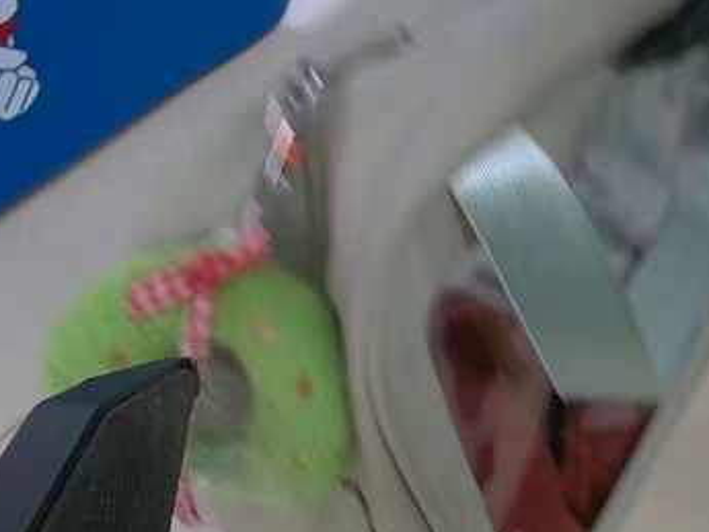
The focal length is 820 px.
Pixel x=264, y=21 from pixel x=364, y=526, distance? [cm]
around 42 cm
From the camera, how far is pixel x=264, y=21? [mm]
around 530 mm
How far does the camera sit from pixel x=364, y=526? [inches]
around 7 in
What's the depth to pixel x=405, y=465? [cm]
around 16 cm
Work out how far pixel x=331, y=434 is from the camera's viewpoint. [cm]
around 15 cm
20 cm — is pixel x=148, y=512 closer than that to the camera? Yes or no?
yes
